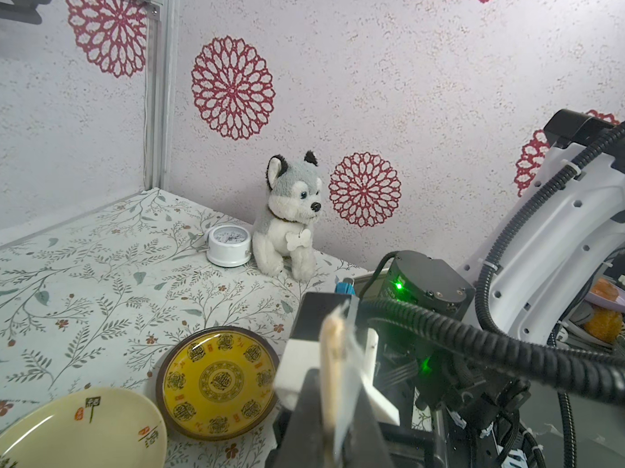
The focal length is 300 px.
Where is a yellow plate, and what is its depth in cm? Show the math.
Location: (218, 370)
Endpoints: (213, 440), (220, 327)
Apparent size = √((220 − 213)² + (440 − 327)²) = 113 px
Physical size ≈ 14.2 cm
Depth = focal length × physical size ÷ apparent size = 300 × 14.2 ÷ 113 = 37.7 cm
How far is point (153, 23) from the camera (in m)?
0.659
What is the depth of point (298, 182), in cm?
55.5
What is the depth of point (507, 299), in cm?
24.3
